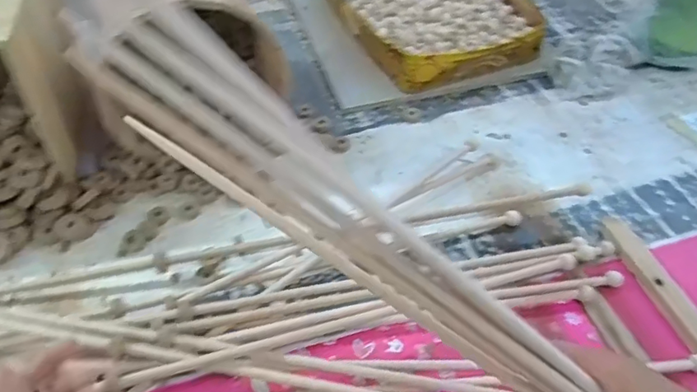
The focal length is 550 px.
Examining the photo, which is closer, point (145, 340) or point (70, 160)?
point (145, 340)

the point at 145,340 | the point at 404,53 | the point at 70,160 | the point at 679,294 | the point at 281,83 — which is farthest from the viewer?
the point at 404,53

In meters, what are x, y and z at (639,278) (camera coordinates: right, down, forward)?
(0.331, 0.094, 0.626)

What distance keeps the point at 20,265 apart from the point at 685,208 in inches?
32.02

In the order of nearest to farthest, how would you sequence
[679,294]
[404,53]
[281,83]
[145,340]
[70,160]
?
[145,340] < [679,294] < [70,160] < [281,83] < [404,53]

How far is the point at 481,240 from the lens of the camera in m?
0.68

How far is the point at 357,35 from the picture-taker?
3.005 ft

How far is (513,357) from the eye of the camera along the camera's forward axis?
14.39 inches

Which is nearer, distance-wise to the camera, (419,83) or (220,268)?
(220,268)

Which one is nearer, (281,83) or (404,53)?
(281,83)

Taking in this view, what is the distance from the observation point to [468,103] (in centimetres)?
86.4

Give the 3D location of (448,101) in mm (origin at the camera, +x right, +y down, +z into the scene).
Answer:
(158, -148, 873)

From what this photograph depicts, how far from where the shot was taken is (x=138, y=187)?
2.372ft

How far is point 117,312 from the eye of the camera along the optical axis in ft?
1.92

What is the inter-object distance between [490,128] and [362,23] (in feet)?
0.89

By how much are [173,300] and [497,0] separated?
29.67 inches

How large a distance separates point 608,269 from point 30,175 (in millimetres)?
684

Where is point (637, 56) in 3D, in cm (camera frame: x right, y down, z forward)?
(45.9, -22.2, 88.2)

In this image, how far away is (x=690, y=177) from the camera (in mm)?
742

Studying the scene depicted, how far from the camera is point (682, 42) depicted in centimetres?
86.0

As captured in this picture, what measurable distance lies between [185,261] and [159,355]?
136 mm

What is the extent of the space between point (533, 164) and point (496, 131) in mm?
74

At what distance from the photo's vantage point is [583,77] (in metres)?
0.85
